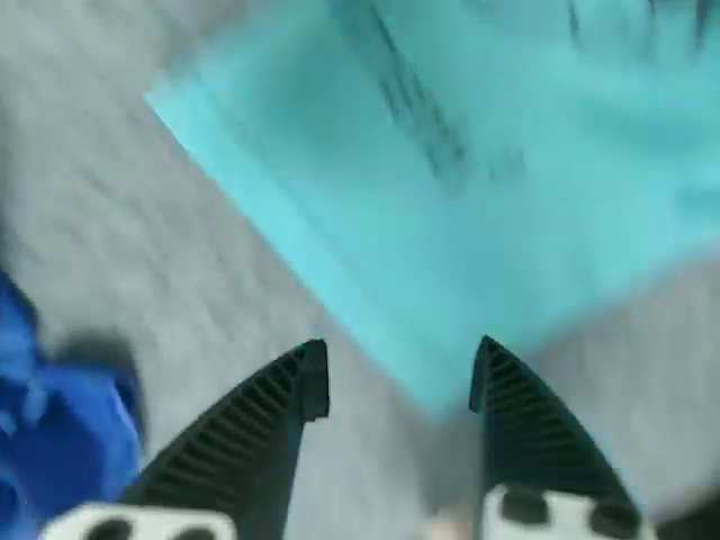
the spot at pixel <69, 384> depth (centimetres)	19.5
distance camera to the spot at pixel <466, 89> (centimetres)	17.2
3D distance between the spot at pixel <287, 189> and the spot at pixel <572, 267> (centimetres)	10.9
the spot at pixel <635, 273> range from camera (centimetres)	19.0
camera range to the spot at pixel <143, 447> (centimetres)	21.9
